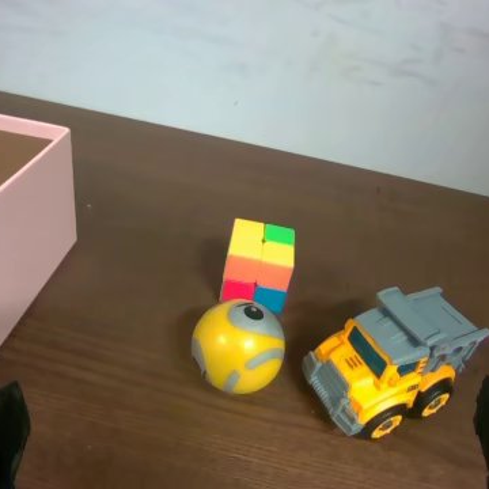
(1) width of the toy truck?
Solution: Somewhere near 10.5 centimeters.
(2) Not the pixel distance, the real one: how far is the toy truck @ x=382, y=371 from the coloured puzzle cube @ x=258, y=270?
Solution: The distance is about 11.3 centimeters.
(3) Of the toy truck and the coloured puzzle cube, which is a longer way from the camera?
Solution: the coloured puzzle cube
